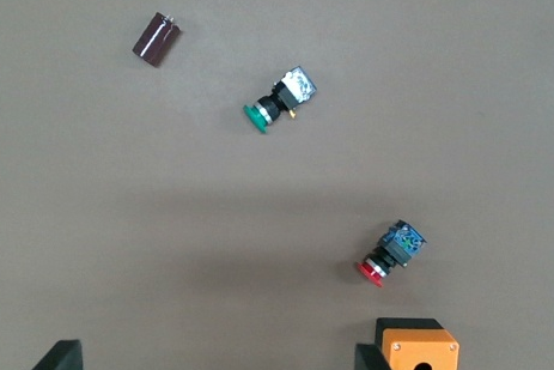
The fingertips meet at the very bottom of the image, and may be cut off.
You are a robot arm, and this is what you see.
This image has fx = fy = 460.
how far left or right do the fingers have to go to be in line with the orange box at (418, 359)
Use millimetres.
I'd say 199 millimetres to the right.
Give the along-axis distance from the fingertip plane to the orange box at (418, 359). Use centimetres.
33.3 centimetres forward.
